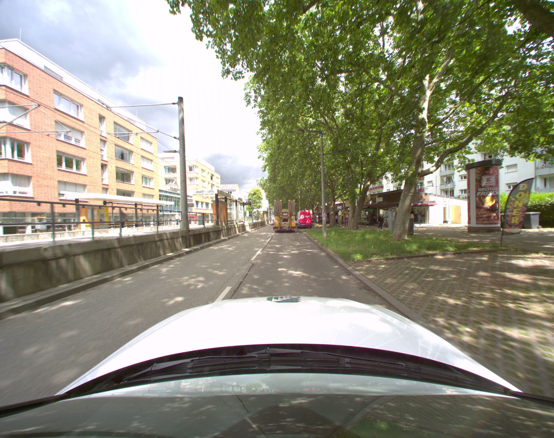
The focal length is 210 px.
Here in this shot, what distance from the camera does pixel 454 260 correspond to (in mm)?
6179

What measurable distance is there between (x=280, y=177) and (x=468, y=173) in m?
26.6

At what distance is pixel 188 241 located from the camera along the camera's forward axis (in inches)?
400

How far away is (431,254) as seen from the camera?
6.90 m

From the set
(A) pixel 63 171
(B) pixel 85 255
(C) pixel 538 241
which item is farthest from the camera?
(A) pixel 63 171

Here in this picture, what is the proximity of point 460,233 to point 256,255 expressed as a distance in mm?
11970

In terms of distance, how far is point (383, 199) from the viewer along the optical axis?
83.7 ft

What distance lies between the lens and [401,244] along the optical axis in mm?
7680

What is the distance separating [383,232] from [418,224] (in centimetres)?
1182

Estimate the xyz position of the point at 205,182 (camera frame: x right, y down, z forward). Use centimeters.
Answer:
(-1990, -922, 5489)

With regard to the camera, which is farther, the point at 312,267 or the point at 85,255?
the point at 312,267

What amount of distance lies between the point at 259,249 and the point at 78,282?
6.75 m

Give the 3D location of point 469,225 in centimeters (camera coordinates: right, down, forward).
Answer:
(1181, 48, 1297)

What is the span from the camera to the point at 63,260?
14.5ft

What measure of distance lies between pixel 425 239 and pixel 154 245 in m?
11.4

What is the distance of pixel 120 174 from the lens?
2897 centimetres

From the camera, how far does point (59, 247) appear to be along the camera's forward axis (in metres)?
4.38

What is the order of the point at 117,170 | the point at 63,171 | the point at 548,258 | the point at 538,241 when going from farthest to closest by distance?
1. the point at 117,170
2. the point at 63,171
3. the point at 538,241
4. the point at 548,258

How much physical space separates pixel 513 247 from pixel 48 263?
12.7m

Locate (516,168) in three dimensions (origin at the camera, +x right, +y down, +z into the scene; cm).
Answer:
(3587, -738, 3150)

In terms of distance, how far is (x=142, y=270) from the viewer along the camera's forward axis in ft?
20.4

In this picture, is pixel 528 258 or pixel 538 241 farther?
pixel 538 241

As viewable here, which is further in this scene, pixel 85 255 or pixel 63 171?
pixel 63 171
